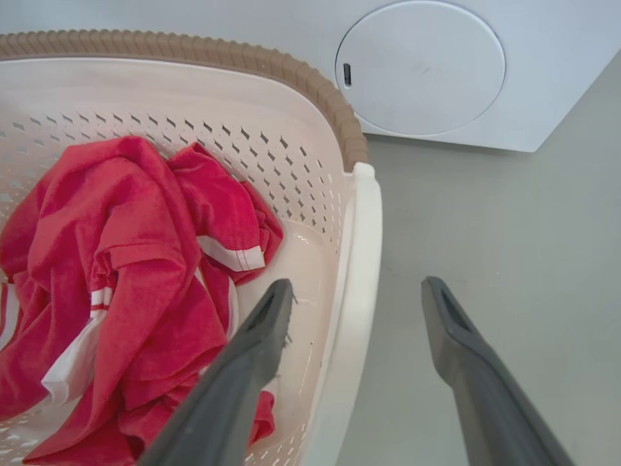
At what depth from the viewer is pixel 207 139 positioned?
20.7cm

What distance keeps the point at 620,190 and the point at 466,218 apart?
13.4cm

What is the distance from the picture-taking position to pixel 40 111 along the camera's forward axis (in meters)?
0.211

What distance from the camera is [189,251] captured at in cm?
19.8

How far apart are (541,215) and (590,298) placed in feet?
0.237

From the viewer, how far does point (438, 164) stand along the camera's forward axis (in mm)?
269

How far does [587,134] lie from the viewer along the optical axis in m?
0.253

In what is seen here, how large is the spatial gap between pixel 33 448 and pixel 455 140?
349 mm

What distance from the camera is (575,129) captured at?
25.6 cm

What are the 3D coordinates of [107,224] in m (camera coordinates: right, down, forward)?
(-0.114, -0.004, 0.193)

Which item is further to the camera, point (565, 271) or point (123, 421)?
point (565, 271)

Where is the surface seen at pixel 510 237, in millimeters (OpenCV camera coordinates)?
(162, 4, 241)

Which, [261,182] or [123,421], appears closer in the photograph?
[123,421]

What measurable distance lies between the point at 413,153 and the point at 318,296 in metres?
0.151

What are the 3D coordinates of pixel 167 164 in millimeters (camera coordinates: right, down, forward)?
(-89, -43, 214)

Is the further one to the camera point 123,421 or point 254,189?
point 254,189

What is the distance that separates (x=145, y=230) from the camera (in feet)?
0.624

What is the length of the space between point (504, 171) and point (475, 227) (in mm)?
59

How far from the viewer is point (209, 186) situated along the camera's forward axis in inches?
8.71

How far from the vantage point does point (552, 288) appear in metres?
0.222

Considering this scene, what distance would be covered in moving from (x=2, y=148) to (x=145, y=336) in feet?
0.526
